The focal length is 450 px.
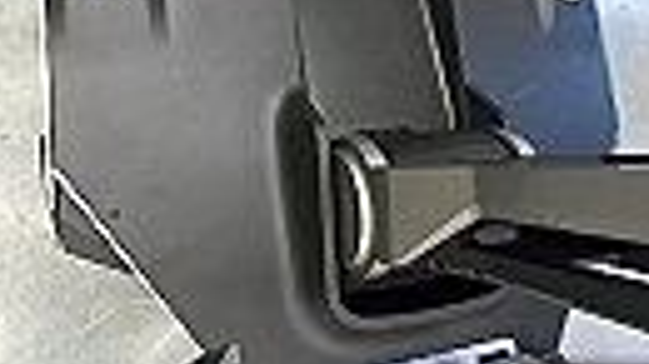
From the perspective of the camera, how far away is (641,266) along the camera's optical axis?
0.252 meters

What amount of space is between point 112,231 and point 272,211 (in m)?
0.135

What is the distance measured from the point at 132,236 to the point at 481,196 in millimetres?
275

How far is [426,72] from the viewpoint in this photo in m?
0.534

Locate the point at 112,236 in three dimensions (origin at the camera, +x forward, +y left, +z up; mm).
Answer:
(370, 177, -46)

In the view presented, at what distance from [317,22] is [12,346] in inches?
24.30

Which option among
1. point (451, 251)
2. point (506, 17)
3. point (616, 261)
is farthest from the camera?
point (506, 17)

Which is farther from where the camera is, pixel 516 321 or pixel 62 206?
pixel 516 321

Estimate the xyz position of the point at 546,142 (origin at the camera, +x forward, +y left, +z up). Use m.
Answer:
(0.557, -0.265, 0.048)

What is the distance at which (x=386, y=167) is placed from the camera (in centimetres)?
35.2

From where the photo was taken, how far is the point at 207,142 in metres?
0.400

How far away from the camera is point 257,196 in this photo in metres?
0.405

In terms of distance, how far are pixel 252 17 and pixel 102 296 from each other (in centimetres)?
48.9

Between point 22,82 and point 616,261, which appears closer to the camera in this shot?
point 616,261

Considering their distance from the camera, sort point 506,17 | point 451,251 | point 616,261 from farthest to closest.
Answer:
point 506,17, point 451,251, point 616,261

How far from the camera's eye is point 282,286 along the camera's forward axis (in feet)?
1.326

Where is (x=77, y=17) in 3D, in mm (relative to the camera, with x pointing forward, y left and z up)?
(373, 213, 142)

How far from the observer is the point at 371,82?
50.4 cm

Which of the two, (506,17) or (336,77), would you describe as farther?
(506,17)

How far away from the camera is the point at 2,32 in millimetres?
606

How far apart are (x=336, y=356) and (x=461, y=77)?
1.082ft

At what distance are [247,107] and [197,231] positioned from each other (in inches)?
4.80

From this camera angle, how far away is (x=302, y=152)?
0.404 metres
